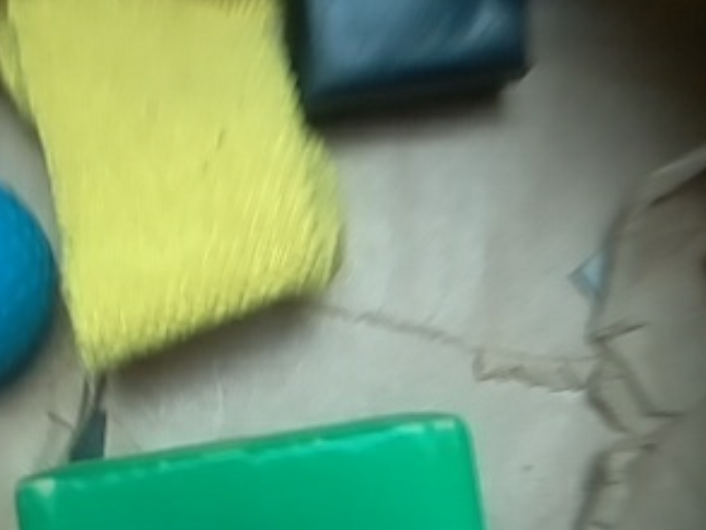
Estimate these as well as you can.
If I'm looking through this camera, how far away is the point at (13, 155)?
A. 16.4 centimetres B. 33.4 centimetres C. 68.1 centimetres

A

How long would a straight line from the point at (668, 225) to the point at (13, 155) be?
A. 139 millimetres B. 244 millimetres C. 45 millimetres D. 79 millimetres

A

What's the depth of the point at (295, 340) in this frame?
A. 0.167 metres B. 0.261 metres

A

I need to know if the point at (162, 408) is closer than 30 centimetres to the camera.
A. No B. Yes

B

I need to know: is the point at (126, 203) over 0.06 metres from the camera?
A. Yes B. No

A

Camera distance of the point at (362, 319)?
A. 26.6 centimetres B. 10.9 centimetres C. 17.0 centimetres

C

